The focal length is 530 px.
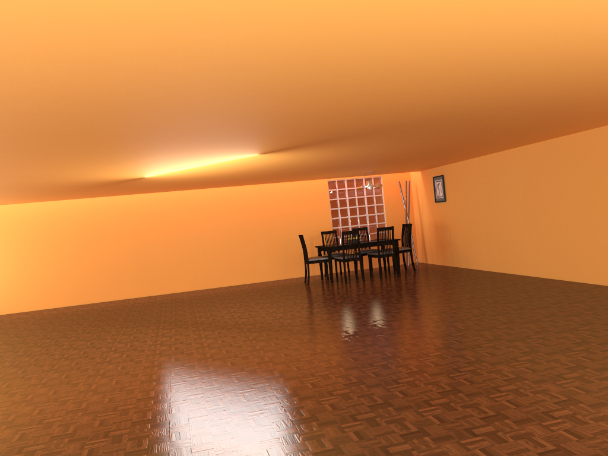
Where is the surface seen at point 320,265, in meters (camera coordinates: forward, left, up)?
(8.83, -0.28, -0.63)

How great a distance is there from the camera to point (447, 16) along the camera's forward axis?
187cm

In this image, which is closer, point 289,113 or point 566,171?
point 289,113

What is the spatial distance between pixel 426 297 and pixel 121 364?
344 cm

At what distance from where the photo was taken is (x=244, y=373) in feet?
12.2

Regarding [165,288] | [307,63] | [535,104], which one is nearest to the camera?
[307,63]

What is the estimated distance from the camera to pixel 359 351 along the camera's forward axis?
4.01 metres

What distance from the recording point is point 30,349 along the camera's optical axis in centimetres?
537

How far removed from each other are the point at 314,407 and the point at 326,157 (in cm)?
346

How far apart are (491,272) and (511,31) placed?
6136 mm

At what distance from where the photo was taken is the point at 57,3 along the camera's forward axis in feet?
4.81

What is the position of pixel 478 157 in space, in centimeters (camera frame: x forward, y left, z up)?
(784, -260, 106)

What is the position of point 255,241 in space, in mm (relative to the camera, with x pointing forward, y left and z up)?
(9402, 864, -249)

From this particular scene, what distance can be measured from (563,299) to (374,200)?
504 centimetres

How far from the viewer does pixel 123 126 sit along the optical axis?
3.18 metres

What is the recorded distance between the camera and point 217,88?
8.32 ft

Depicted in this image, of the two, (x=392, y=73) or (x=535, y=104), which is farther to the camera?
(x=535, y=104)

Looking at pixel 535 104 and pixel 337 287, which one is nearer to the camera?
pixel 535 104

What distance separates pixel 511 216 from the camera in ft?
23.7

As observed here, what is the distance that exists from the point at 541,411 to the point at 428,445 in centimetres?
66

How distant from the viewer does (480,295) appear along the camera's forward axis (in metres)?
5.92

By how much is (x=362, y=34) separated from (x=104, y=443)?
2.34 m

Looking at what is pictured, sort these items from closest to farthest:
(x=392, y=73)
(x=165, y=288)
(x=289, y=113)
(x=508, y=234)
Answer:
1. (x=392, y=73)
2. (x=289, y=113)
3. (x=508, y=234)
4. (x=165, y=288)
